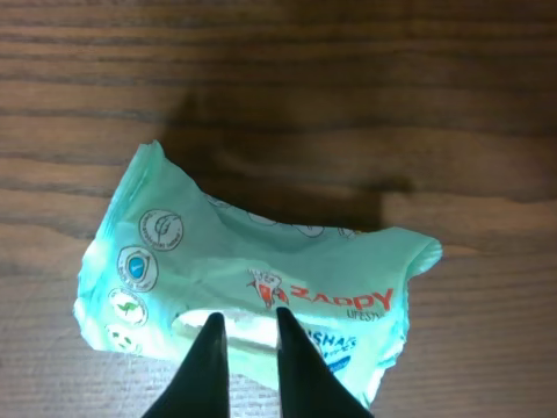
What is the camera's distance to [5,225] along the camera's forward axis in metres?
0.134

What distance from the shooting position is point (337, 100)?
0.471ft

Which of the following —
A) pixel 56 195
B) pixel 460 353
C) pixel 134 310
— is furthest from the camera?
pixel 460 353

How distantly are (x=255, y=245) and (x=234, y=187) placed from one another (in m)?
0.028

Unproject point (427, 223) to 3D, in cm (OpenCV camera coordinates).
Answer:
(5.9, 0.6, 15.6)

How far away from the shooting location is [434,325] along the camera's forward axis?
16.3cm

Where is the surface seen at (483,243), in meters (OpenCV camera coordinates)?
(0.082, 0.014, 0.160)

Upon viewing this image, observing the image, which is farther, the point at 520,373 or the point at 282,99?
the point at 520,373

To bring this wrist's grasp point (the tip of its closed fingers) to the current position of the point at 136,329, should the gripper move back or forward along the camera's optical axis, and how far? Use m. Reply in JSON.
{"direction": "forward", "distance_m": 0.018}

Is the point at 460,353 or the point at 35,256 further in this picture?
the point at 460,353

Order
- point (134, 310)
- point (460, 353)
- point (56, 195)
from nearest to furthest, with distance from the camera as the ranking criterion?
point (134, 310)
point (56, 195)
point (460, 353)

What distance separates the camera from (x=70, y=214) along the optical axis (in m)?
0.137

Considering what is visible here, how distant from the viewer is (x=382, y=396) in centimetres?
16.6

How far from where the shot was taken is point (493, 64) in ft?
0.488

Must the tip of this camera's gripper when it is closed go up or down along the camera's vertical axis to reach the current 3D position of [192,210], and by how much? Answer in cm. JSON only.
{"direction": "up", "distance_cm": 3.4}

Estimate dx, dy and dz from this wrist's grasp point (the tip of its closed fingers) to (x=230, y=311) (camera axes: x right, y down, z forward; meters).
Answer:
(-0.005, -0.004, 0.015)

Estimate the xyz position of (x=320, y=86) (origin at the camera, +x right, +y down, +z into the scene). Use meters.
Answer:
(0.015, -0.046, 0.142)

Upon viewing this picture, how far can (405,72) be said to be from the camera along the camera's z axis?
0.476 ft

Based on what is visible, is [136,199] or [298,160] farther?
[298,160]

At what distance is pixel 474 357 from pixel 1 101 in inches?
8.43

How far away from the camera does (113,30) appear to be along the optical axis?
0.422 ft

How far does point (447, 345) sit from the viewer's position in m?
0.166

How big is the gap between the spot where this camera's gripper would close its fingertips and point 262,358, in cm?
3.1

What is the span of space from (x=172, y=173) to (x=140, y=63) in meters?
0.045

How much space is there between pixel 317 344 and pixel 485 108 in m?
0.110

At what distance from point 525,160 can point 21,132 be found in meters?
0.193

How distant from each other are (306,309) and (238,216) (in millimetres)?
43
